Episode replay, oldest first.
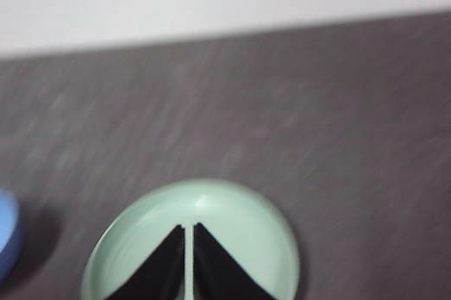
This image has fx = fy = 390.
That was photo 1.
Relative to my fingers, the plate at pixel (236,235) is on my right.
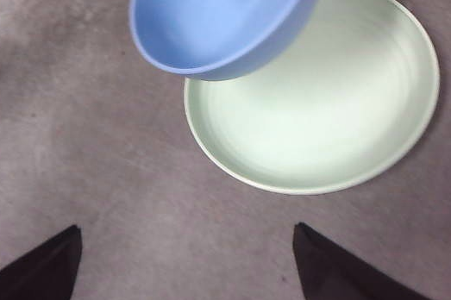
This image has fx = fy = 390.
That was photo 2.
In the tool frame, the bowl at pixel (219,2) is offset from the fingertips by 25 mm to the right, 65 mm up and 217 mm forward.
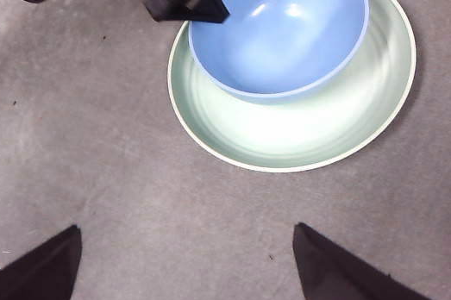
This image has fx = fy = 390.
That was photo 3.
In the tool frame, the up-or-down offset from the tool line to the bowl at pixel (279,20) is 48 mm up.
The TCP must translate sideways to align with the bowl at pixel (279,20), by 87 mm to the right.
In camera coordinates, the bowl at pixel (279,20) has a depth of 366 mm.
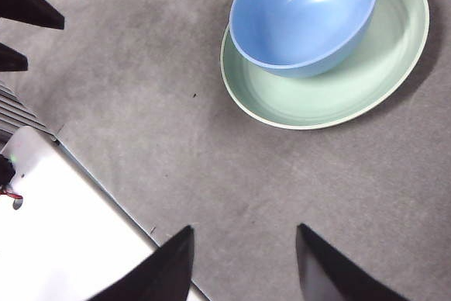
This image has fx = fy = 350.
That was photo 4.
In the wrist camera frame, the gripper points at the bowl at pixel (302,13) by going up.
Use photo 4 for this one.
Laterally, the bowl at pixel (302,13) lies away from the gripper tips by 62 mm to the right.
